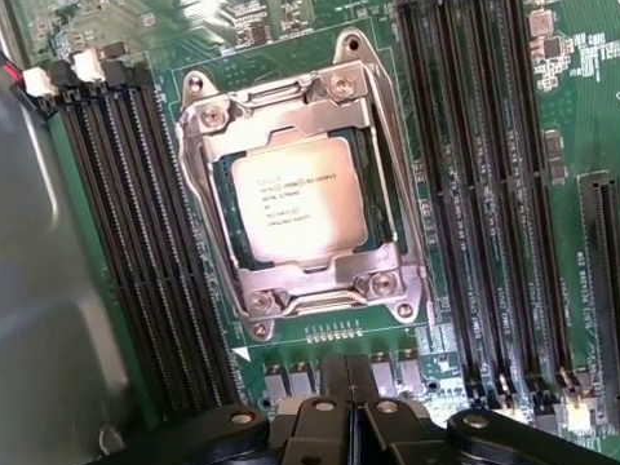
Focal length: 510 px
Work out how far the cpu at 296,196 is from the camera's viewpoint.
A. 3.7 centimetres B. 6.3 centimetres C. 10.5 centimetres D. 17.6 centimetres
D.
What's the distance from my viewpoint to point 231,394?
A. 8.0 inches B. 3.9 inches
A.
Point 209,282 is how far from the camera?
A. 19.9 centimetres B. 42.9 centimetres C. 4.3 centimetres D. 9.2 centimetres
A.
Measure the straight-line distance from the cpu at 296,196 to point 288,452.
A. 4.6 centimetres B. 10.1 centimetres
B.
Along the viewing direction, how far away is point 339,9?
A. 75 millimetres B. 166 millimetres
B.
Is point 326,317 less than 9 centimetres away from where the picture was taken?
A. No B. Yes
A.
